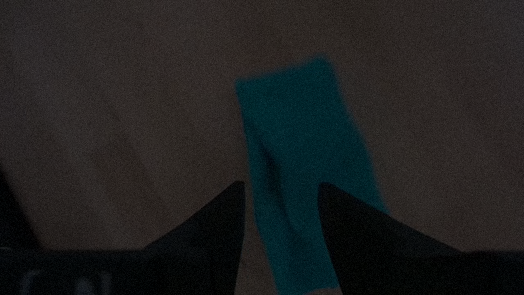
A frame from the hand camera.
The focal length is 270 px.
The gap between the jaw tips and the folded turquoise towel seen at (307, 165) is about 0.065 metres.
